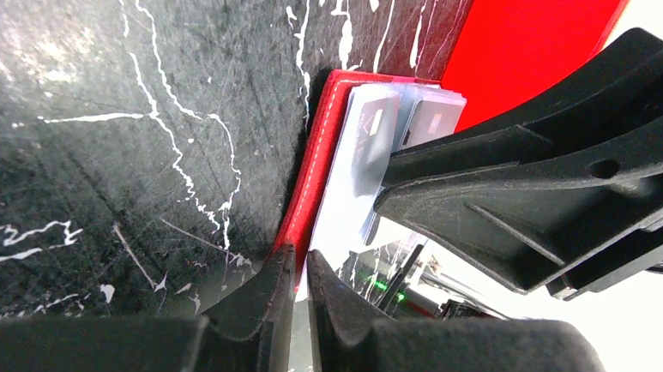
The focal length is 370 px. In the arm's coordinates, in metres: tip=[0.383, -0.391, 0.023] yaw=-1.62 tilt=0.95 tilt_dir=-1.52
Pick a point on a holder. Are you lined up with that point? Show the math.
Holder: pixel (316, 162)
Spot straight below the gripper: (292, 250)
Offset right in the picture ~ 0.014 m
Offset up in the picture ~ 0.036 m
Picture right, in the arm's axes = (cos(yaw), sin(yaw)) = (cos(-1.62), sin(-1.62)) = (-0.049, -0.999)
Picture up, in the arm's axes = (-sin(yaw), cos(yaw)) = (0.999, -0.049)
Move = offset right * picture right + offset up * picture up = 0.014 * (-0.049, -0.999) + 0.036 * (0.999, -0.049) = (0.035, -0.016) m
Target = tip + move = (0.383, -0.391) + (0.035, -0.016) = (0.418, -0.407) m
Distance to move = sqrt(0.035**2 + (-0.016)**2) = 0.038 m
Lined up (within 0.02 m)? 0.038 >= 0.02, so no
